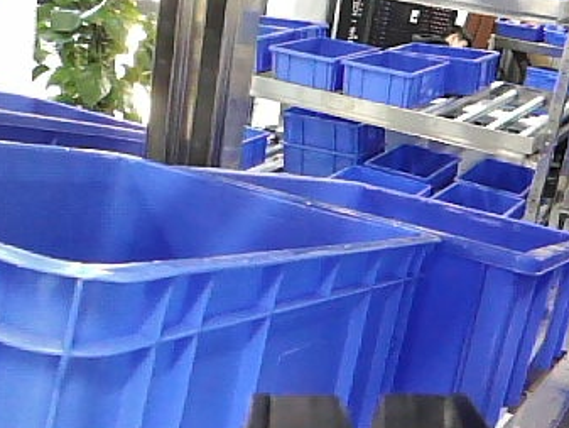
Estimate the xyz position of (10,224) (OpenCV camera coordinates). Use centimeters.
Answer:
(-19.9, 0.8, 63.8)

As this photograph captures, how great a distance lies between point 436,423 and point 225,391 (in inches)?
11.53

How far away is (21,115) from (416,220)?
0.451 meters

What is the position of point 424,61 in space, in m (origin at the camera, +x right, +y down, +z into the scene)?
(0.423, -0.459, 2.517)

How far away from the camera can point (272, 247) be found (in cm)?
67.4

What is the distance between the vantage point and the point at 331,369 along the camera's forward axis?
1.650ft

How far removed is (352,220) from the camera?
0.648 meters

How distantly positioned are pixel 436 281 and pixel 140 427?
36.4 cm

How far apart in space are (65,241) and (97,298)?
41.5 cm

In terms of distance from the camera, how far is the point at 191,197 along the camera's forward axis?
0.707 meters

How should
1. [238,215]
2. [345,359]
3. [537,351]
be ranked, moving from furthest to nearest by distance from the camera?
[537,351] → [238,215] → [345,359]

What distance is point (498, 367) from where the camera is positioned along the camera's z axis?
653 millimetres

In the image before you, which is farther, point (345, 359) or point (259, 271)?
point (345, 359)

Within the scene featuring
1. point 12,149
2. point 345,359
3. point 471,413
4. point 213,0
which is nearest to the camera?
point 471,413

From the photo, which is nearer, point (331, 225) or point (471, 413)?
point (471, 413)

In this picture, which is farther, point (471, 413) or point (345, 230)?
point (345, 230)

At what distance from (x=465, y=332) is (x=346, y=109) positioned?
1.830 m

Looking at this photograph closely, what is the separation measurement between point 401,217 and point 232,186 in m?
0.364

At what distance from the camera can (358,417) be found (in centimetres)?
57.1

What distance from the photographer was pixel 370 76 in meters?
2.381

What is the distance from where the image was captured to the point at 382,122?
2.395 m

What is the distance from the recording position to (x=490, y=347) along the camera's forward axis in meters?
0.641

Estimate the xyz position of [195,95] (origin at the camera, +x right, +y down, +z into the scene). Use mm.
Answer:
(-102, -136, 980)
